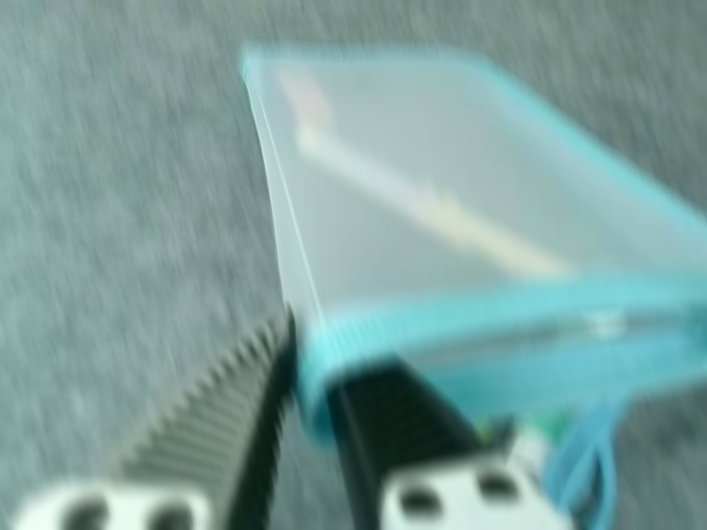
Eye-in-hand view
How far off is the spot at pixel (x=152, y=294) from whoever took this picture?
18.9cm
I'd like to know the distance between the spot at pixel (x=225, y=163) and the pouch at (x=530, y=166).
12.8cm
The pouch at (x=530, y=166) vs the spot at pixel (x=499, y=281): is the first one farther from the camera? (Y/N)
Y
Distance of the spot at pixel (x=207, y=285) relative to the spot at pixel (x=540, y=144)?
14.8cm
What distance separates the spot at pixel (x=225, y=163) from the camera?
22.1cm
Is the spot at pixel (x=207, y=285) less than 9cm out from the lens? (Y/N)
N
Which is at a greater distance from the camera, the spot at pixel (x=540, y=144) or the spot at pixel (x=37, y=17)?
the spot at pixel (x=37, y=17)
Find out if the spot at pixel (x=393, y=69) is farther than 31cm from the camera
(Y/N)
N
